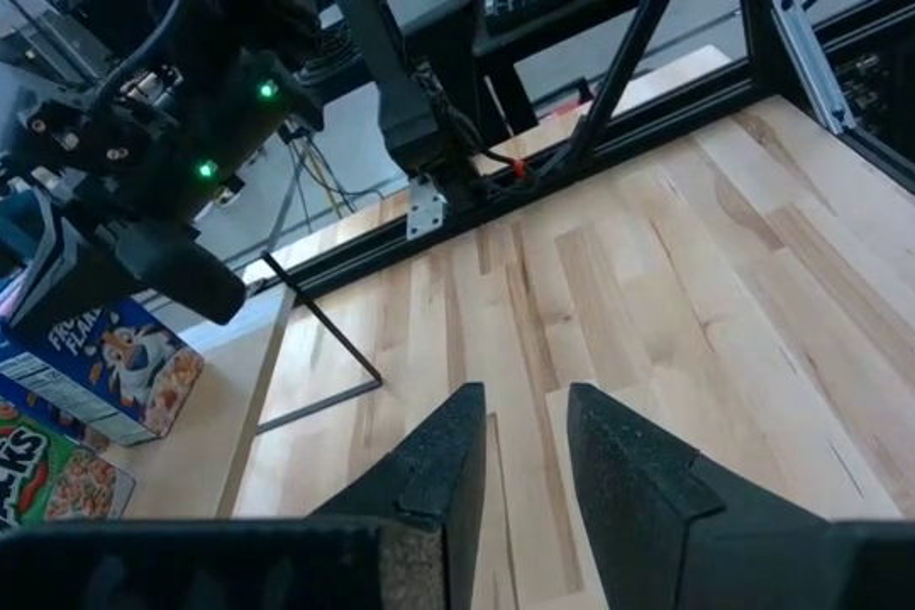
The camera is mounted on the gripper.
Question: What's the straight-line gap from fingertip to the green cereal box @ (16, 476) in cm? Roughly is fine. Format: JSON
Answer: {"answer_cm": 33}

Question: In order to align with the blue cereal box @ (109, 365), should the arm translate left or right? Format: JSON
Answer: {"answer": "left"}

Question: how far in front of the tool tip is the blue cereal box @ (109, 365), along the approach
I need it in cm. Roughly is fine. Format: JSON
Answer: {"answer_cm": 23}

